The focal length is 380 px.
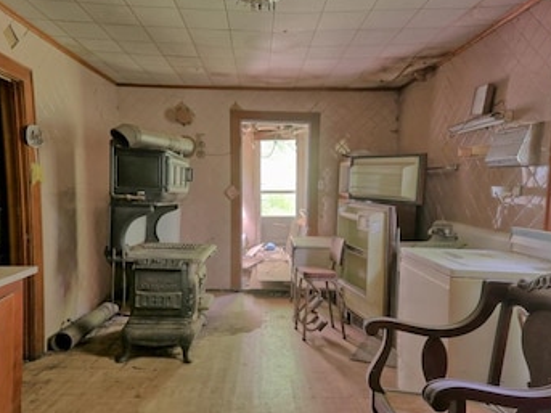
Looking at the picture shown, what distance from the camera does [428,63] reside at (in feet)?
11.9

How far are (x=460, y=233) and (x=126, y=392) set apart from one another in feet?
8.87

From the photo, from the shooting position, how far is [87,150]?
3.68m

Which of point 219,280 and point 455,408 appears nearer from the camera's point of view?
point 455,408

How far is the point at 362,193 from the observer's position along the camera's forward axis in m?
3.84

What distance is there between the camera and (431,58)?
351cm

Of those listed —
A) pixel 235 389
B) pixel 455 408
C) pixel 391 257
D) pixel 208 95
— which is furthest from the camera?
pixel 208 95

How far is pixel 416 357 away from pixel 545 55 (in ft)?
6.30

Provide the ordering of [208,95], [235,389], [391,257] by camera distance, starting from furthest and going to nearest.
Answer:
[208,95] > [391,257] > [235,389]

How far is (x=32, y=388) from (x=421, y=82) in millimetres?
4207

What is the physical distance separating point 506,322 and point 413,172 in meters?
1.94

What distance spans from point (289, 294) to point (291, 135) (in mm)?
3278

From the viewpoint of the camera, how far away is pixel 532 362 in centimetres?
145

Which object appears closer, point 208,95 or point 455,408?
point 455,408

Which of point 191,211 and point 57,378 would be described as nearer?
point 57,378

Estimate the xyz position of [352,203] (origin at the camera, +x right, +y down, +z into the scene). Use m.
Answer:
(0.76, -0.03, 3.85)

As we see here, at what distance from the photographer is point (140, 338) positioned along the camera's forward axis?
111 inches

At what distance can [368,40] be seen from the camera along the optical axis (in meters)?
3.08

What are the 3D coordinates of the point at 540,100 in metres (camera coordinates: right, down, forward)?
(1.58, -0.63, 2.38)

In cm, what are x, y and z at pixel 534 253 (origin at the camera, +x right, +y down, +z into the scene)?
(144, 26, 220)

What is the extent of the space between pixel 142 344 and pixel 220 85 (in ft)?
9.60

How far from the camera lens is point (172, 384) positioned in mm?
2490

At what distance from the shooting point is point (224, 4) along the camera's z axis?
245 cm
